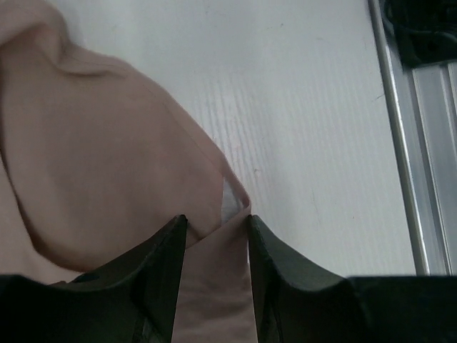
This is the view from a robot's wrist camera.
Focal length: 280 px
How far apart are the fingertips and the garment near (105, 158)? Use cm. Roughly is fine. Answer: 7cm
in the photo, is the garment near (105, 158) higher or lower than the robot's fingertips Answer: higher
